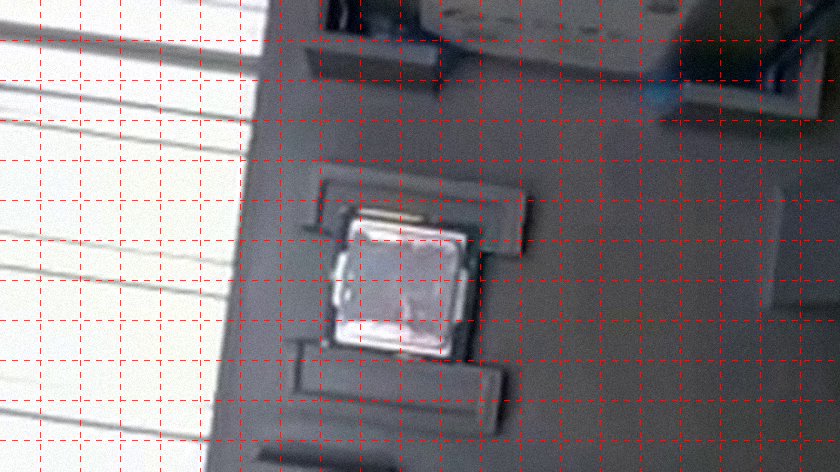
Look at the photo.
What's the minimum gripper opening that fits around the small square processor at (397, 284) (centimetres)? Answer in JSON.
{"result_cm": 3.5}
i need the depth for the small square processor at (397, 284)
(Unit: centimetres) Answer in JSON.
{"result_cm": 35.7}
